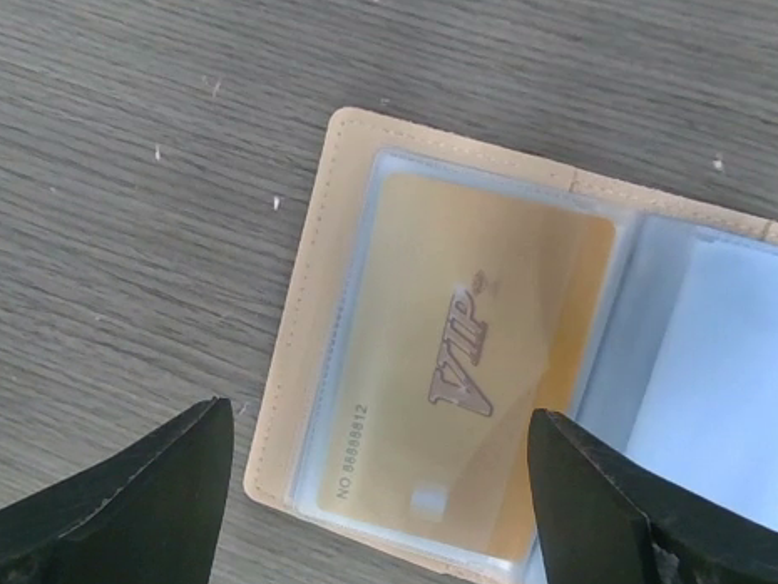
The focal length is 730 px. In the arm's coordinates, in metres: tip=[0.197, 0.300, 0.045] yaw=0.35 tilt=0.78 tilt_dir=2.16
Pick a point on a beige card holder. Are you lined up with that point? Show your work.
Beige card holder: pixel (517, 250)
Spot straight below the gripper: (404, 396)
Error right in the picture ≈ 0.026 m
Error up in the picture ≈ 0.036 m
Picture right, in the arm's axes = (cos(yaw), sin(yaw)) = (cos(0.35), sin(0.35)) = (0.939, 0.343)
Picture up, in the arm's axes = (-sin(yaw), cos(yaw)) = (-0.343, 0.939)
Move = error right · picture right + error up · picture up = 0.026 · (0.939, 0.343) + 0.036 · (-0.343, 0.939) = (0.012, 0.043) m
New position = tip + move = (0.197, 0.300) + (0.012, 0.043) = (0.209, 0.343) m
Length of the move = √(0.012² + 0.043²) = 0.045 m
Lined up (within 0.02 m)? 0.045 ≥ 0.02, so no
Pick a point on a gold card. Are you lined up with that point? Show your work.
Gold card: pixel (464, 342)
Spot straight below the gripper: (404, 396)
Error right in the picture ≈ 0.014 m
Error up in the picture ≈ 0.014 m
Picture right, in the arm's axes = (cos(yaw), sin(yaw)) = (cos(0.35), sin(0.35)) = (0.939, 0.343)
Picture up, in the arm's axes = (-sin(yaw), cos(yaw)) = (-0.343, 0.939)
Move = error right · picture right + error up · picture up = 0.014 · (0.939, 0.343) + 0.014 · (-0.343, 0.939) = (0.008, 0.018) m
New position = tip + move = (0.197, 0.300) + (0.008, 0.018) = (0.205, 0.318) m
Length of the move = √(0.008² + 0.018²) = 0.01970 m
Lined up (within 0.02 m)? 0.01970 < 0.02, so yes
